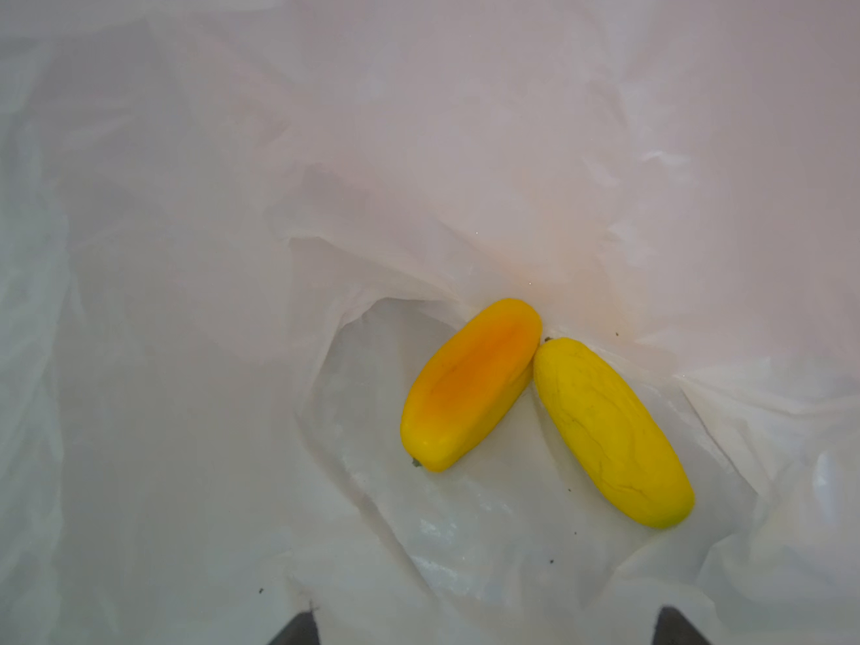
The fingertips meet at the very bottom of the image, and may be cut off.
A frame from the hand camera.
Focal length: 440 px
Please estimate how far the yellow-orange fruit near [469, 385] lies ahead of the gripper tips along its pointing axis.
16.3 centimeters
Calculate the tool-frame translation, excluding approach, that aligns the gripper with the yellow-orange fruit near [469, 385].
0.5 centimeters left; 2.7 centimeters down
